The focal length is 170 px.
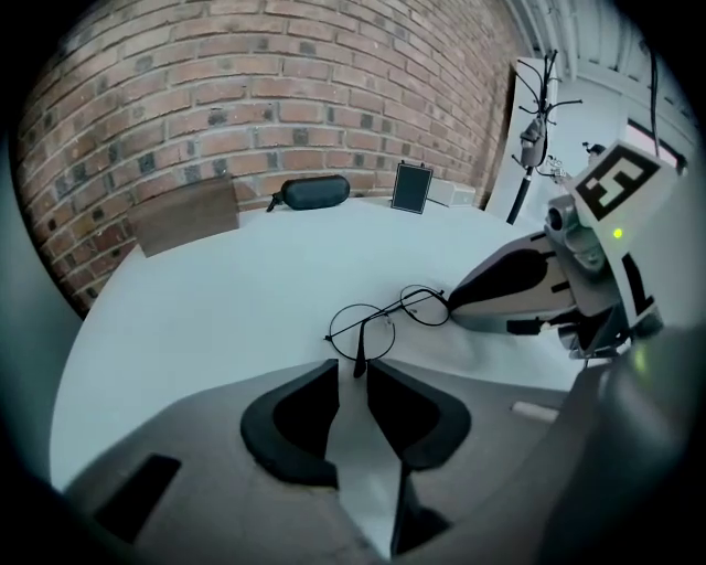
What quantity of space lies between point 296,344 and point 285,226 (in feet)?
0.773

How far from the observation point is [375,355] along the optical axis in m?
0.124

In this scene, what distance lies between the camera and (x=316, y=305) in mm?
159

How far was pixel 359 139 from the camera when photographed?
0.398 m

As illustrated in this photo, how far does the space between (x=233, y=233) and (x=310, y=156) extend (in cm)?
27.9

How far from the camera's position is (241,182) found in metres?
0.317

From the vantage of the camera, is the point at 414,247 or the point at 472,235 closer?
the point at 414,247

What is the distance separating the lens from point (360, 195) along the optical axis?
51.8 centimetres

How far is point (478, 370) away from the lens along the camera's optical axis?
0.112 metres

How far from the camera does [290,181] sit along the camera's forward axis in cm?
32.0

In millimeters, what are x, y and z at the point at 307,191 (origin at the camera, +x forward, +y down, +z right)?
(333, -191, -99)

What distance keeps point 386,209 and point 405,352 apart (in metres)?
0.381

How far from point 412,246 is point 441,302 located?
0.123 m

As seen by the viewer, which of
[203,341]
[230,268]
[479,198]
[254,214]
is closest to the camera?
[203,341]

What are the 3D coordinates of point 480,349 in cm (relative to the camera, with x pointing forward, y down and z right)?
(12.8, 6.7, 12.0)

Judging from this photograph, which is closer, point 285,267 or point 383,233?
point 285,267

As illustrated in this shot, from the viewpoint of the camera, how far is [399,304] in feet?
0.548
